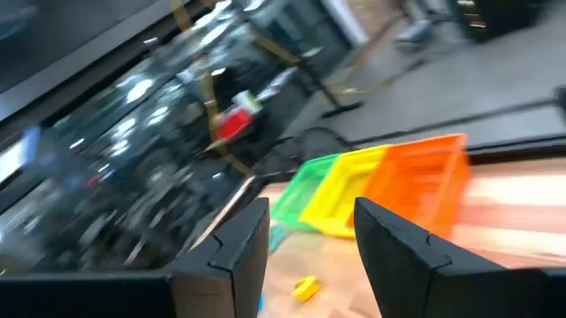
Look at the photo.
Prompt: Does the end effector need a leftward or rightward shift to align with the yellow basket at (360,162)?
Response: right

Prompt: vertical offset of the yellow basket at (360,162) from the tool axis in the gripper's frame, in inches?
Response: 5.0 in down

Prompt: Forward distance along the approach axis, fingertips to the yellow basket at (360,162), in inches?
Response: approximately 14.9 in

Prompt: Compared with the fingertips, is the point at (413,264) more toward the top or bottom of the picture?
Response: bottom

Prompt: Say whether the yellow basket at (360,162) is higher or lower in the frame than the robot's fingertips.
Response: higher

